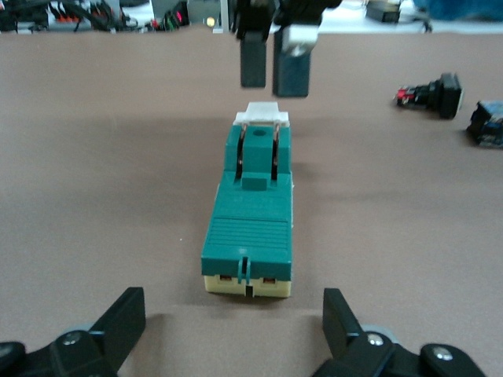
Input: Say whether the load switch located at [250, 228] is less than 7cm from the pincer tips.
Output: Yep.
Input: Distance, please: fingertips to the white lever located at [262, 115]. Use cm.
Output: 12.9cm.
